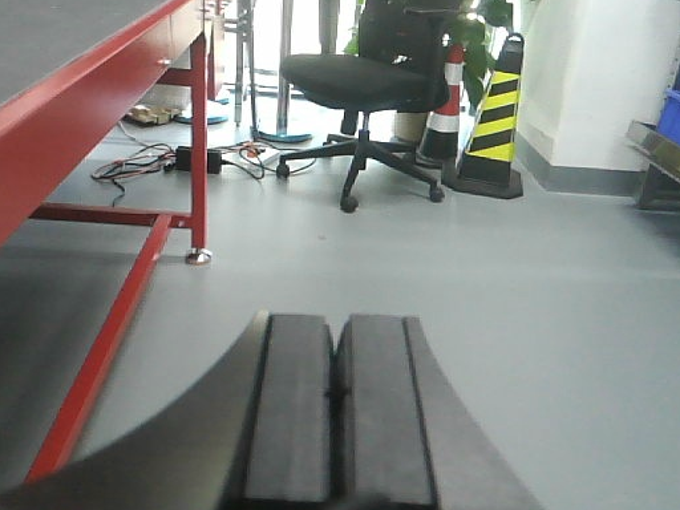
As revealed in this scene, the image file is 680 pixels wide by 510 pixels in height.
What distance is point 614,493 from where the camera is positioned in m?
1.30

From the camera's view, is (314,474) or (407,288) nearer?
(314,474)

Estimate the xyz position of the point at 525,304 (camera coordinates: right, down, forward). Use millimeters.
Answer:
(527, 140, 1897)

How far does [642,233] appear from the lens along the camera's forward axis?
7.969 feet

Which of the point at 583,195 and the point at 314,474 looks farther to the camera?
the point at 583,195

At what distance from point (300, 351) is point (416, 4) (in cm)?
258.1

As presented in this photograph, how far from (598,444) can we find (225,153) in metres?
1.86

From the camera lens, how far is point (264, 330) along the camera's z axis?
112 mm

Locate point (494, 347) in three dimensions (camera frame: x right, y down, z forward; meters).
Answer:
(0.392, 0.233, 1.696)

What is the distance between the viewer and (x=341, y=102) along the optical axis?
2.21 meters

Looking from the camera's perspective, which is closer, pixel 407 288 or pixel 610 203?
pixel 407 288

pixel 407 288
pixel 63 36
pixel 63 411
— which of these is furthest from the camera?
pixel 407 288

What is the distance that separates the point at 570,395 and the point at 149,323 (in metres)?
1.02

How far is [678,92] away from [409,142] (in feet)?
3.80

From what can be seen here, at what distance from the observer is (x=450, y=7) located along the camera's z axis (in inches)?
92.52

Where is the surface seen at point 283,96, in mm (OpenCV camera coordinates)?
(-254, -721, 2935)

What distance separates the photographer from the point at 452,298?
1.89m

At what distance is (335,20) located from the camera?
2527 mm

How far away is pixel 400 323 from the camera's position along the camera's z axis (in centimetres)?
11.6

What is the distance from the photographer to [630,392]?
62.65 inches

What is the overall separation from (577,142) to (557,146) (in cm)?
7.6

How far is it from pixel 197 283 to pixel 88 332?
1.125ft

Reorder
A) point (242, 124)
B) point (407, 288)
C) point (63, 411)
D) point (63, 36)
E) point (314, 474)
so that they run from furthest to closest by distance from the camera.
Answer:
point (242, 124) → point (407, 288) → point (63, 411) → point (63, 36) → point (314, 474)
